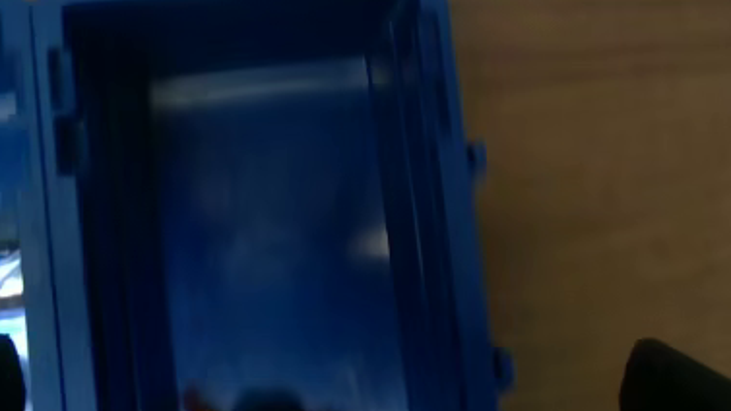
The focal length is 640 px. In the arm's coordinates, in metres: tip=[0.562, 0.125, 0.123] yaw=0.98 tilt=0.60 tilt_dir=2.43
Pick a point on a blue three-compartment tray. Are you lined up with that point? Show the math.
Blue three-compartment tray: at (187, 134)
Going straight down, the gripper lands at: (302, 265)
Offset right in the picture ≈ -0.042 m
Offset up in the picture ≈ 0.045 m
Picture right, in the arm's axes = (cos(yaw), sin(yaw)) = (cos(0.98), sin(0.98)) = (0.557, 0.830)
Picture up, in the arm's axes = (-sin(yaw), cos(yaw)) = (-0.830, 0.557)
Move = offset right × picture right + offset up × picture up = -0.042 × (0.557, 0.830) + 0.045 × (-0.830, 0.557) = (-0.061, -0.010) m
New position = tip + move = (0.562, 0.125) + (-0.061, -0.010) = (0.501, 0.115) m
Length of the move = √((-0.061)² + (-0.010)²) = 0.062 m
Lined up (within 0.02 m)? 0.062 ≥ 0.02, so no
